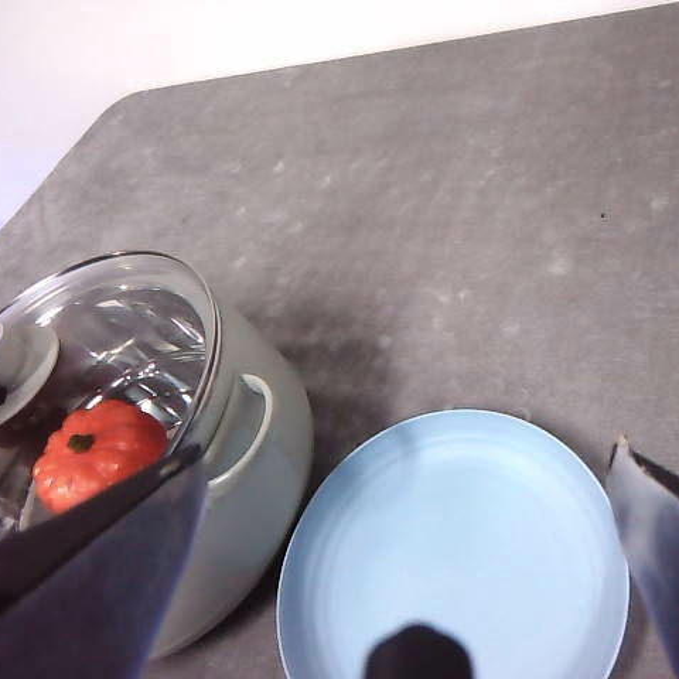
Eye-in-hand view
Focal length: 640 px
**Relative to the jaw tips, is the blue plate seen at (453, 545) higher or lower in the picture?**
Lower.

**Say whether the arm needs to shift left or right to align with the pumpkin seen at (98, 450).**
Left.

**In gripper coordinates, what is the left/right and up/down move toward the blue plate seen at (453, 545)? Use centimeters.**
Right 2.7 centimeters, down 18.2 centimeters.

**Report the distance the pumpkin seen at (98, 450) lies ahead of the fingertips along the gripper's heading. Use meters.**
About 0.218 meters.

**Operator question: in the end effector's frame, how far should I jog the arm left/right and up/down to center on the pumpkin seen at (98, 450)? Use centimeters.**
Left 18.5 centimeters, down 12.9 centimeters.

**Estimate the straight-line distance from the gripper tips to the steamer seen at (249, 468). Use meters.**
About 0.212 meters.

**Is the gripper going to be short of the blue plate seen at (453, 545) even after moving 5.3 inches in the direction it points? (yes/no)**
Yes.

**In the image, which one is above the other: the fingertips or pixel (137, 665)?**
The fingertips.

